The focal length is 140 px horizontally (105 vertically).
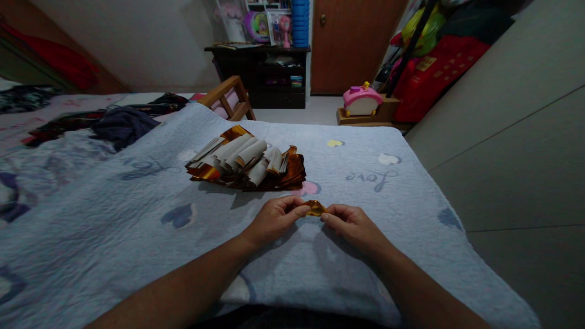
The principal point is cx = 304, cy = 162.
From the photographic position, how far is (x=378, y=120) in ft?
3.384

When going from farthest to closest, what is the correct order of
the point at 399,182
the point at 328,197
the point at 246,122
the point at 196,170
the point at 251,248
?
the point at 246,122 > the point at 399,182 > the point at 328,197 > the point at 196,170 > the point at 251,248

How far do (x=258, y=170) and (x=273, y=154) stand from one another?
5.5cm

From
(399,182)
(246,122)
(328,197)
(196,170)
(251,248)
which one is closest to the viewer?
(251,248)

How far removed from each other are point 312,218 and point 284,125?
1.491ft

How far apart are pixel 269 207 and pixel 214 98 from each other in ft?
2.228

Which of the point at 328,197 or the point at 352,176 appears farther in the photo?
the point at 352,176

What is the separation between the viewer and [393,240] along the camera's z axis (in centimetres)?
27.8

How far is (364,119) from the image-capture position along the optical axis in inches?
40.55

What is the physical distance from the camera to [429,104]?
33.03 inches

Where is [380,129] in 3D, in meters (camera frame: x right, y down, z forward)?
(0.302, -0.176, 0.565)

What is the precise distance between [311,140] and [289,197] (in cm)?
31.0

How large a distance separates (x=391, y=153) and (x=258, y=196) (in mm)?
433

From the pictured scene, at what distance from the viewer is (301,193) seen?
35.0cm

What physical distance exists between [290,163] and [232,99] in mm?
794

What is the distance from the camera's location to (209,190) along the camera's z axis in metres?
0.352

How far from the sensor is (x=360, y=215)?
23.7 centimetres

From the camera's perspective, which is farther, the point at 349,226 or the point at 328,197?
the point at 328,197

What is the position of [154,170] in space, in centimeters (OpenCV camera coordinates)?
(-37.5, 2.8, 35.4)

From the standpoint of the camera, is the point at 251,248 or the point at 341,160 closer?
the point at 251,248

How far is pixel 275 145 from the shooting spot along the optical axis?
0.479m

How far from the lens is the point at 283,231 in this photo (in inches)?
9.17

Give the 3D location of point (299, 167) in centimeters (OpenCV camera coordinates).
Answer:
(-1.1, 1.6, 34.3)
